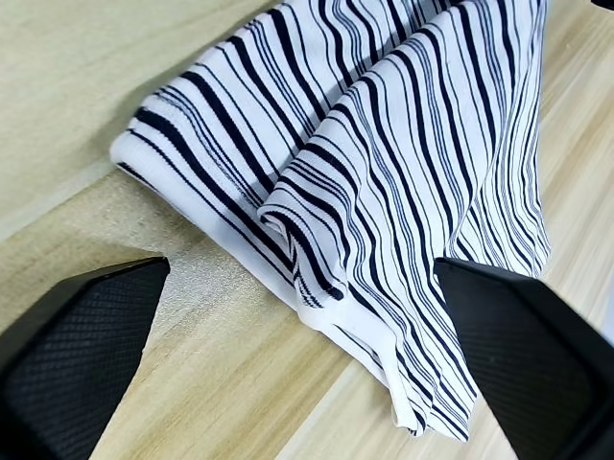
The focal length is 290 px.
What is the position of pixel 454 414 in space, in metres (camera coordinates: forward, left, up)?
(0.222, -0.113, -0.128)

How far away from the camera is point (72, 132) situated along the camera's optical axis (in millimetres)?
74

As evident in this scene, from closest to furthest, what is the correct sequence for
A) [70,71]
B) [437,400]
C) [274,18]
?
1. [70,71]
2. [274,18]
3. [437,400]

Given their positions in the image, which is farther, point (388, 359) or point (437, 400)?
point (437, 400)

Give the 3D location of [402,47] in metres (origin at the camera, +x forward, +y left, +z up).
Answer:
(0.119, -0.039, 0.081)

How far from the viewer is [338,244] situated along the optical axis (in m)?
0.109

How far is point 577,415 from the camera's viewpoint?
1.75 inches

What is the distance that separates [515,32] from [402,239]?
122mm

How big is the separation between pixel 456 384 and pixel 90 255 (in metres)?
0.236

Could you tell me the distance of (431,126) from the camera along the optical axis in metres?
0.140

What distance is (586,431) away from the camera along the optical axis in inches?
1.70

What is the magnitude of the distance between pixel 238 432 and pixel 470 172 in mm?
177

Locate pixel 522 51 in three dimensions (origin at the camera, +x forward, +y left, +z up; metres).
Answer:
(0.157, -0.118, 0.107)

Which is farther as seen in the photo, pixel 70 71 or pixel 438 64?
pixel 438 64

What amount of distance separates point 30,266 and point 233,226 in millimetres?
53

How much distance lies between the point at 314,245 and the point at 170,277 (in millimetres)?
49

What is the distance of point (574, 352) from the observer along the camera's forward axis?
4.6cm

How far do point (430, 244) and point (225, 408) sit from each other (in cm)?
13.0

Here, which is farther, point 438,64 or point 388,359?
point 388,359

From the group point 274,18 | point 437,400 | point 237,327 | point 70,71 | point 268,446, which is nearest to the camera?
point 70,71

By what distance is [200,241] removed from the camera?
0.098 metres

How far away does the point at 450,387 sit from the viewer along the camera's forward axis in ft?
0.692

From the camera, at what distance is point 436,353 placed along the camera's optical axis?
7.62 inches
